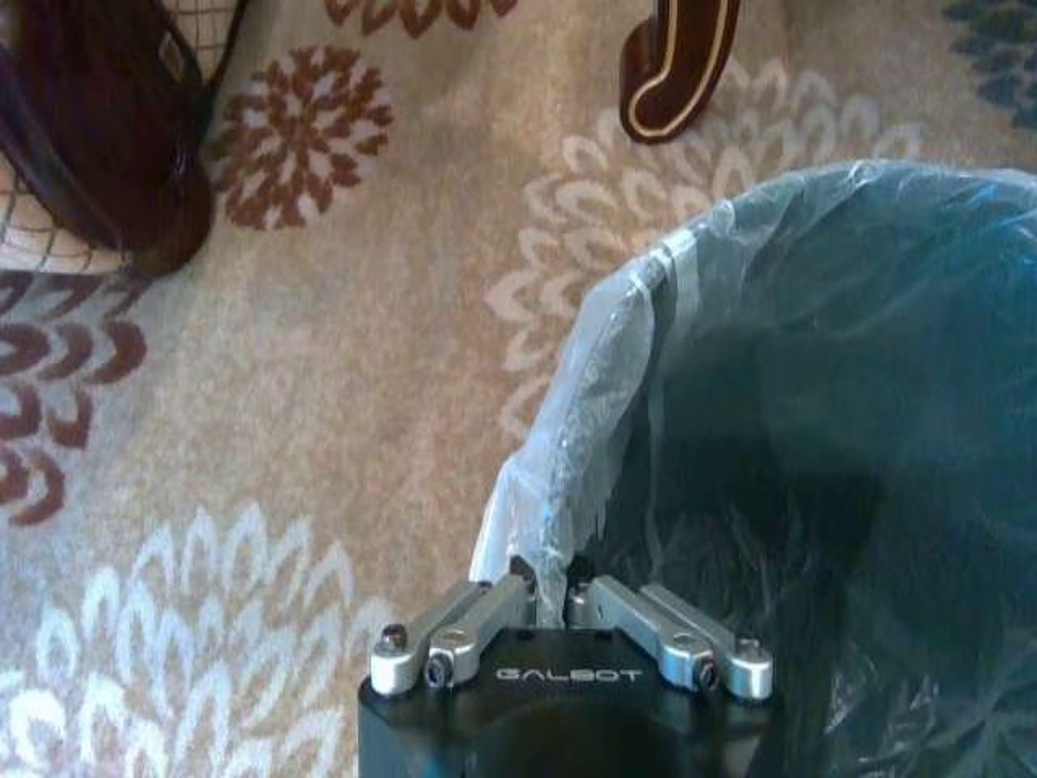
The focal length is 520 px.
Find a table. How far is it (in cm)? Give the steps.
Pixel: (673, 64)
Endpoints: (621, 60), (719, 76)
Apparent size = sqrt((719 - 621)^2 + (76 - 60)^2) = 99 px
Actual size: about 9.2 cm
Distance = focal length * actual size / apparent size = 520 * 9.2 / 99 = 48.3 cm
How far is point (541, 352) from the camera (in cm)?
47.1
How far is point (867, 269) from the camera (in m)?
0.208
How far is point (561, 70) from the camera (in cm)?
58.3
